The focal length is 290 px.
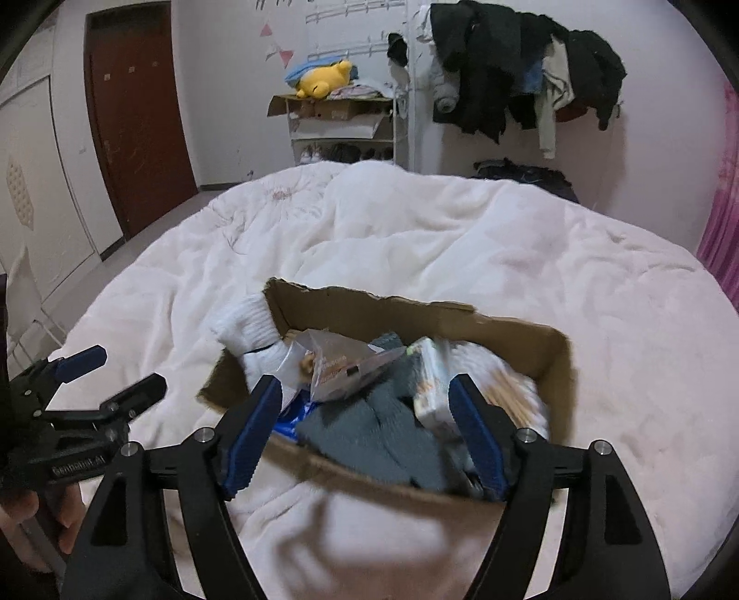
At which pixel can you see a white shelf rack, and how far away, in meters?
[344,125], 1.521 meters

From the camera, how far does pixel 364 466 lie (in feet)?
0.453

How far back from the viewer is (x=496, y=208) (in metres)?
0.492

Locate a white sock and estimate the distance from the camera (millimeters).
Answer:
(252, 323), 195 millimeters

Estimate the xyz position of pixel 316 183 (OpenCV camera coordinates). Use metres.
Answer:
(-0.122, -0.300, 0.663)

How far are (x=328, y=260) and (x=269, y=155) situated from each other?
7.801 feet

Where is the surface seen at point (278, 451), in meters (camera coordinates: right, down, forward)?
(-0.074, 0.126, 0.210)

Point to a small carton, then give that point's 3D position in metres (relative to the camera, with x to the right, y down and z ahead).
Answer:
(432, 374), at (0.043, 0.046, 0.174)

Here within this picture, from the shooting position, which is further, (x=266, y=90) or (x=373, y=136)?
(x=266, y=90)

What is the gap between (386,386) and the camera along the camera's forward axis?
0.195 m

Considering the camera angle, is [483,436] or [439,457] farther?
[439,457]

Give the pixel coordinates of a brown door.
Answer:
[139,106]

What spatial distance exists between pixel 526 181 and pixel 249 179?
2454mm

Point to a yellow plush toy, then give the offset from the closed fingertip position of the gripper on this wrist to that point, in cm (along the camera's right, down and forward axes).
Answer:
[324,79], offset (-24.3, -135.3, 115.3)

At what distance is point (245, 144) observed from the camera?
2.239 m

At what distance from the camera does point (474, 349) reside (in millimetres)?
187

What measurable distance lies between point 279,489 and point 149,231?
295.9 cm

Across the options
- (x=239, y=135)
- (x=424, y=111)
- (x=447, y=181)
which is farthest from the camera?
(x=239, y=135)

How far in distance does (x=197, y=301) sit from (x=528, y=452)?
17.78 inches

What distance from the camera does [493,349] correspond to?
199 millimetres

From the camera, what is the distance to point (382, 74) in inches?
58.95

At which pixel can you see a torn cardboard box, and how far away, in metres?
(416, 314), 0.210 metres

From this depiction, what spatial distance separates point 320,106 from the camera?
1.461 metres
